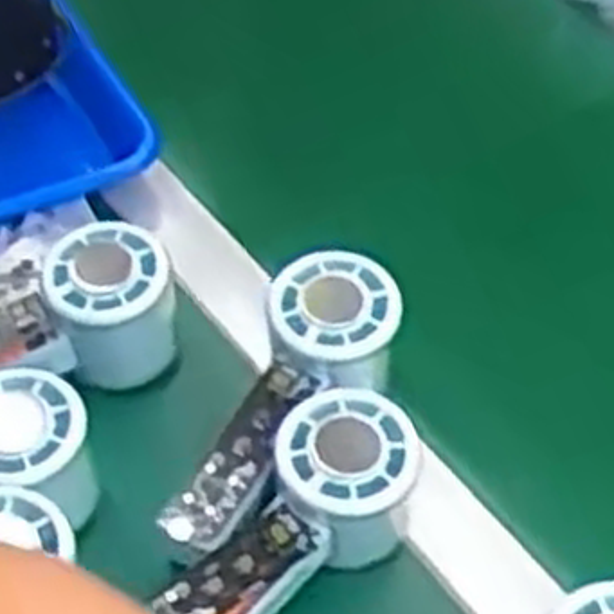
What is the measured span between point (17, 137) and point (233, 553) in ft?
1.043

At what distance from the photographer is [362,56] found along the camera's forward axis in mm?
1364

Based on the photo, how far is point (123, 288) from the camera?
608mm

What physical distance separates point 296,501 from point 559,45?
47.2 centimetres

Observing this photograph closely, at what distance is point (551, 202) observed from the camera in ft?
3.488

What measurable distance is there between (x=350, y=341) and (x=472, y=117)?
58.6 centimetres

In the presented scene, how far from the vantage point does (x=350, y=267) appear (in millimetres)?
621

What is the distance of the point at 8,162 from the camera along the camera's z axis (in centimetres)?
76.0

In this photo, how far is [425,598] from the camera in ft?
1.968

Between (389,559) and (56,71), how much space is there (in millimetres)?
325

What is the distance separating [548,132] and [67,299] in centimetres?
50.7

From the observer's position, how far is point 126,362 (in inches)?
24.60

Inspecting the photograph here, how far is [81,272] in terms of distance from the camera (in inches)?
24.20

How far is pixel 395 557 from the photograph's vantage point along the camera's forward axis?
23.59 inches

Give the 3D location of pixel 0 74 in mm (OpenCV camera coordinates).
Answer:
(-163, -124, 739)

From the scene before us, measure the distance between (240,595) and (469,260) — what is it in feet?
2.240

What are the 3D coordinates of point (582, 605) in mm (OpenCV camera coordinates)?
(101, 110, 518)

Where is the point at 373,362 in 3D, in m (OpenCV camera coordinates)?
(0.028, 0.024, 0.600)
